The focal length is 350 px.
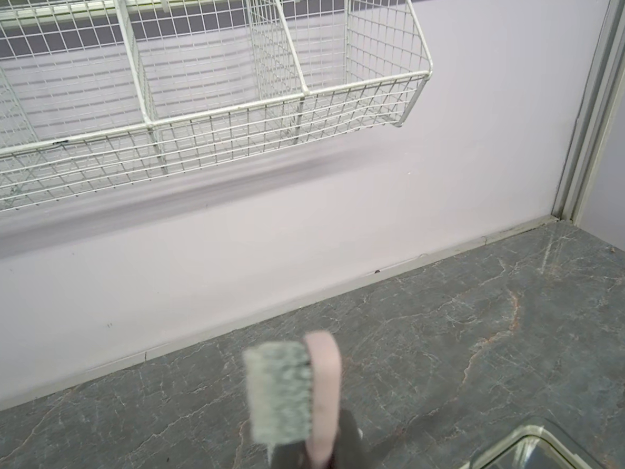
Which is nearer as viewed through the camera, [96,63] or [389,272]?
[96,63]

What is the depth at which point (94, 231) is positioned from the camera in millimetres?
412

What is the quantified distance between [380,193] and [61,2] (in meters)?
0.414

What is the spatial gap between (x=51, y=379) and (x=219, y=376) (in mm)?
233

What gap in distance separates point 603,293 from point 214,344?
53.2cm

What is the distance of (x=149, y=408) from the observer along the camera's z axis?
406mm

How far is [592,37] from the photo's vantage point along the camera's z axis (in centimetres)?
54.5

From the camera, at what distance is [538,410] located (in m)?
0.369

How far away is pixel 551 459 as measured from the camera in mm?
250

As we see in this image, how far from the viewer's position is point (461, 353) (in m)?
0.431

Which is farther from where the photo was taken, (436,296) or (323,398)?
(436,296)

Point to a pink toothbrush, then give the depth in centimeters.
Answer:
(322, 386), 7.1 centimeters

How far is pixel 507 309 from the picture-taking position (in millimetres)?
482

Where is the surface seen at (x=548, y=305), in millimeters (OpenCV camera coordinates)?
(317, 89, 481)

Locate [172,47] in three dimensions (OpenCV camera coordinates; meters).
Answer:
(-0.141, -0.176, 0.354)

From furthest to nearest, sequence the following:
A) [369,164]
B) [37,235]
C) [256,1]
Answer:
[369,164] → [37,235] → [256,1]

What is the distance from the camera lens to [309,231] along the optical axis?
51.7 cm

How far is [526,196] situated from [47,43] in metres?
0.717
